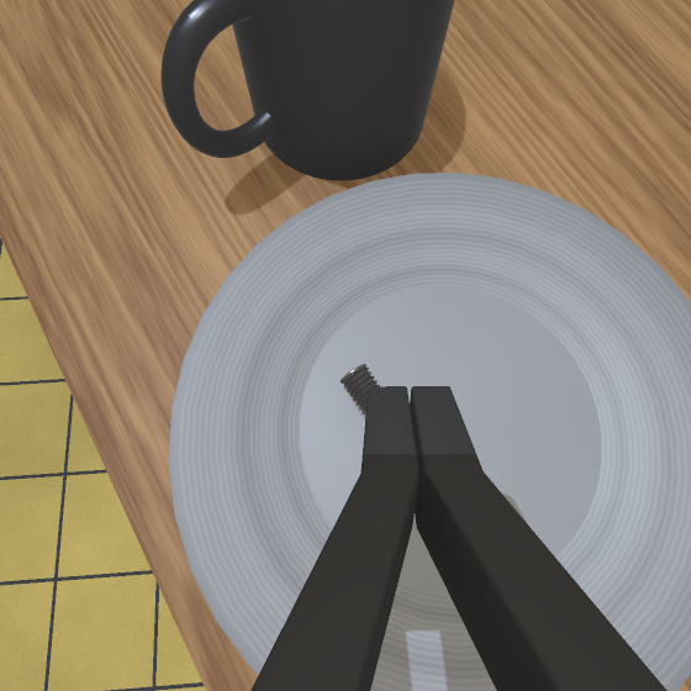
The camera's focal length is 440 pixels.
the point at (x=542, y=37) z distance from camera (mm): 222
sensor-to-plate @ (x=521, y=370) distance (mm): 174
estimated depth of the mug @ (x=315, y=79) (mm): 147
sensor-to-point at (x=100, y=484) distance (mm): 165
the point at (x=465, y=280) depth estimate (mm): 182
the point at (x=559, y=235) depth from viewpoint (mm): 177
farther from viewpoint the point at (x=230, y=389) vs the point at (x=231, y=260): point at (x=231, y=260)
